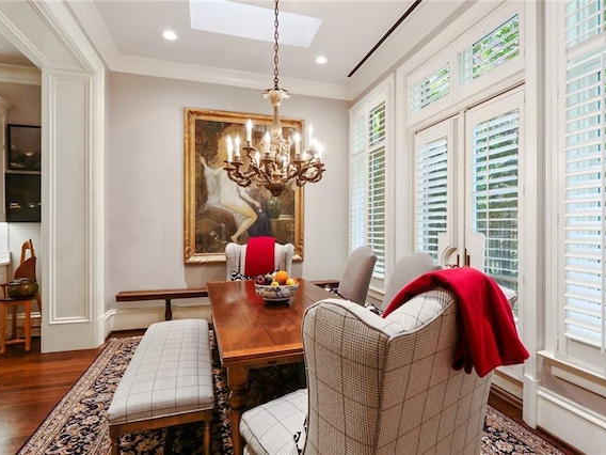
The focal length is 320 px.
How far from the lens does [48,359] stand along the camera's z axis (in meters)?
3.00

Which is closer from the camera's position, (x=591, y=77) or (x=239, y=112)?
(x=591, y=77)

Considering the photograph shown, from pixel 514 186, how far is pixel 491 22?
1190mm

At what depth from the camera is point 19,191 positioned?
3621 mm

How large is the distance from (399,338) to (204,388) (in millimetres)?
1178

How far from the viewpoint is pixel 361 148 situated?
4.13 m

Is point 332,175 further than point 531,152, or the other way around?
point 332,175

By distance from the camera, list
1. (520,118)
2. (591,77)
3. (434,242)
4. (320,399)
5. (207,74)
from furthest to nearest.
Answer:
1. (207,74)
2. (434,242)
3. (520,118)
4. (591,77)
5. (320,399)

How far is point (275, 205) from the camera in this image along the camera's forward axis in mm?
4154

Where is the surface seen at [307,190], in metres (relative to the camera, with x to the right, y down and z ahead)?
(0.07, -0.50, 4.29)

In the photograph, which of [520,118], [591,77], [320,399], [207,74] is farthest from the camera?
[207,74]

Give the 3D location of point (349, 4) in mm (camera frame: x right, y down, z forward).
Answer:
(403, -1918, 2737)

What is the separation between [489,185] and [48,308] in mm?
4067

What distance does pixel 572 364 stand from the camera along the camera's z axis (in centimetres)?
167

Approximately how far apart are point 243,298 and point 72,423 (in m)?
1.25

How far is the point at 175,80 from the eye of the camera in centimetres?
387

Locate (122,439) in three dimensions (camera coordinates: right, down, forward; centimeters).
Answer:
(-103, 121, 184)

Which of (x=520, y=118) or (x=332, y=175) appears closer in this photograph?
(x=520, y=118)

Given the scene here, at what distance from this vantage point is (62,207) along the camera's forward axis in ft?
10.5

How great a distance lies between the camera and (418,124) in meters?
3.03

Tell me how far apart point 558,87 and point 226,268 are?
3445 mm

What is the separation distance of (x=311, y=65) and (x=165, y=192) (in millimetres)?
2297

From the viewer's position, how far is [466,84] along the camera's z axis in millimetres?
2454
